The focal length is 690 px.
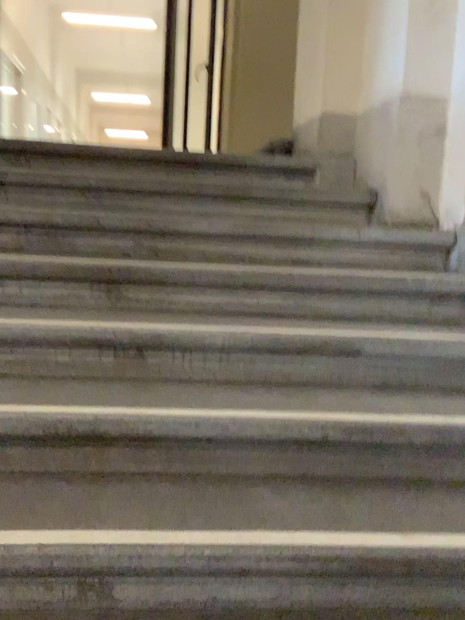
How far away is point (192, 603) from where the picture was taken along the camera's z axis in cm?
126

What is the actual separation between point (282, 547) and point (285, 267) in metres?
1.23

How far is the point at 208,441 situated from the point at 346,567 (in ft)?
1.38

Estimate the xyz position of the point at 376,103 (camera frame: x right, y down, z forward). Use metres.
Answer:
(0.60, -0.86, 2.94)

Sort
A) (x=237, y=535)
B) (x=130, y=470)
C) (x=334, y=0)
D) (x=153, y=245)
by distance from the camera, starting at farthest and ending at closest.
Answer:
(x=334, y=0) > (x=153, y=245) > (x=130, y=470) > (x=237, y=535)

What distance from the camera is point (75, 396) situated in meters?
1.63

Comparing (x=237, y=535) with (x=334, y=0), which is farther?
(x=334, y=0)

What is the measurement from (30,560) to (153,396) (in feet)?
1.82

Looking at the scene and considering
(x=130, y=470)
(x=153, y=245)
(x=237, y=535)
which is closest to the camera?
(x=237, y=535)

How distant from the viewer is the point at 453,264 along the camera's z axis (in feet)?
7.97

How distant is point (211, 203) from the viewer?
8.73 feet

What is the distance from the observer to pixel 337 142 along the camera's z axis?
312 centimetres

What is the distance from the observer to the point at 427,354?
1.97 m

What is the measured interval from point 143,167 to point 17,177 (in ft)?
1.58

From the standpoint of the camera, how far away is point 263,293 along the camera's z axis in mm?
2178

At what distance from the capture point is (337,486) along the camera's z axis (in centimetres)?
153

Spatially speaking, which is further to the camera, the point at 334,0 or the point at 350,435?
the point at 334,0

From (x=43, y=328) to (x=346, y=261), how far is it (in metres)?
1.10

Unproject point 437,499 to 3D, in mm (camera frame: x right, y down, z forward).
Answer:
(442, 410, 1500)

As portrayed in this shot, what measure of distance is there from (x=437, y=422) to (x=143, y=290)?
946 mm

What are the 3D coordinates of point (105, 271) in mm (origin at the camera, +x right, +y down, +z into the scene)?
(-401, -123, 2169)

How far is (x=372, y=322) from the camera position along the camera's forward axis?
211 cm

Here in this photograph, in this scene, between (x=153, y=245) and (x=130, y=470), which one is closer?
(x=130, y=470)
